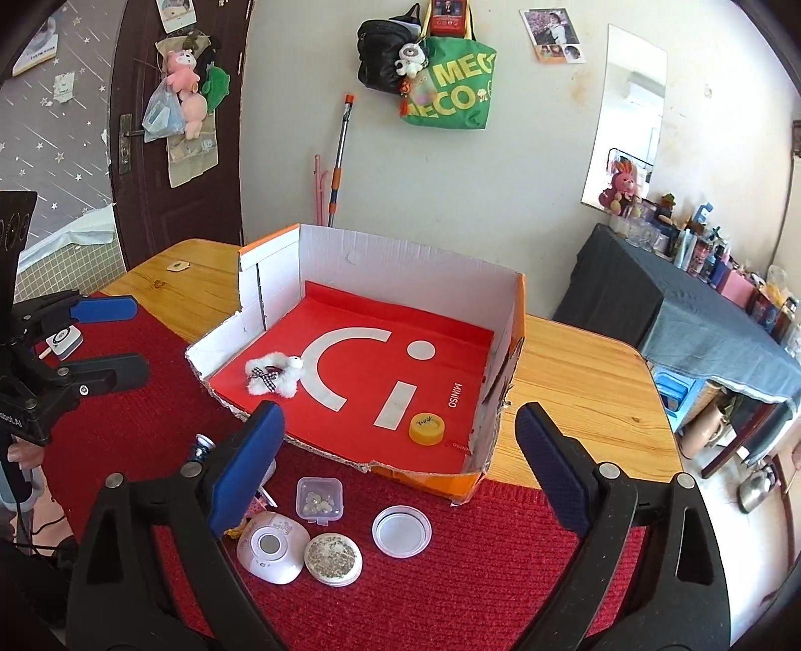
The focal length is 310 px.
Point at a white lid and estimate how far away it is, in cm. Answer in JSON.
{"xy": [402, 531], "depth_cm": 18.3}
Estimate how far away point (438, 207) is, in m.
1.276
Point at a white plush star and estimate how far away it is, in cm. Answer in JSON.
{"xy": [274, 376], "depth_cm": 26.7}
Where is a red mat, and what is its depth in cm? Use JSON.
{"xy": [476, 576], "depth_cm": 15.6}
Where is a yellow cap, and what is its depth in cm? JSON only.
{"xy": [427, 428], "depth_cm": 24.4}
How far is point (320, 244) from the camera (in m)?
0.375
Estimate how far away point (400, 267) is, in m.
0.358
